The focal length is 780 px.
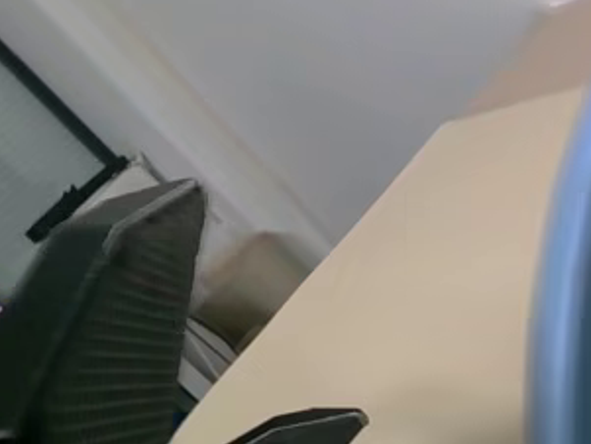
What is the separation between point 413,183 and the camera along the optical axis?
727 mm

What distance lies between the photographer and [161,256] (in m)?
0.088

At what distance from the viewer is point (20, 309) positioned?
0.223 ft

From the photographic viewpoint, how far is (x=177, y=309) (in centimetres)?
9.3

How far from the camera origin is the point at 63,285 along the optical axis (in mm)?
70

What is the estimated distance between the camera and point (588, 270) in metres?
0.085
